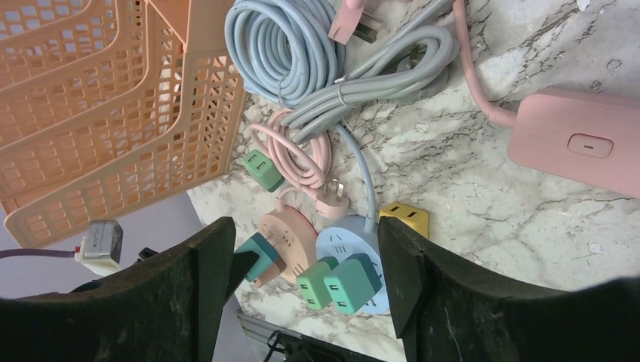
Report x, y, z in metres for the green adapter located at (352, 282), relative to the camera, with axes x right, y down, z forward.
[0.028, 0.093, 0.306]
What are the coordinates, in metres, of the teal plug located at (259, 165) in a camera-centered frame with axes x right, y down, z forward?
[-0.077, -0.022, 0.401]
